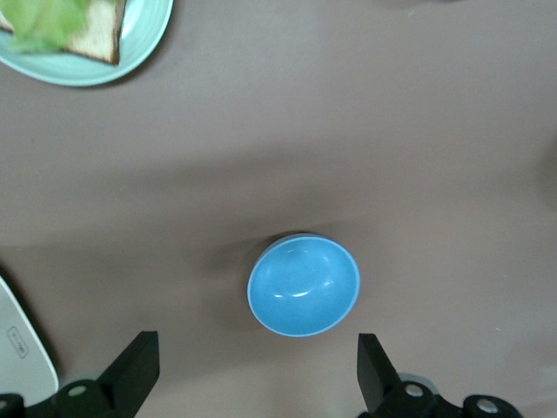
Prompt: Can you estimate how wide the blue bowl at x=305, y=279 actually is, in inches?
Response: 5.1 inches

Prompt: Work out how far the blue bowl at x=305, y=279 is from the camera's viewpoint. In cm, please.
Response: 44.2 centimetres

